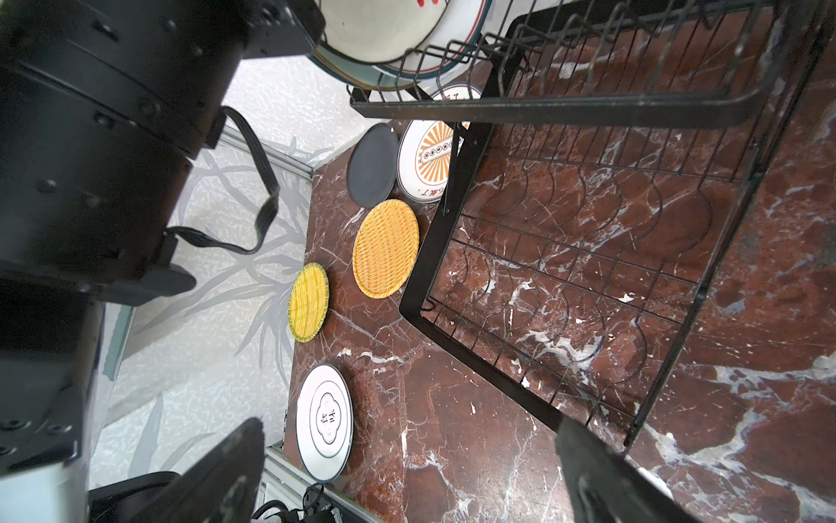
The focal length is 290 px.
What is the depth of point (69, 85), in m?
0.084
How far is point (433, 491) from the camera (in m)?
0.416
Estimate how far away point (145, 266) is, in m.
0.110
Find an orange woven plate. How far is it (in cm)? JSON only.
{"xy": [387, 235], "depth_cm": 57.0}
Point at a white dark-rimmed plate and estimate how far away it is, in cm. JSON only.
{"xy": [323, 404], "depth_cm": 61.8}
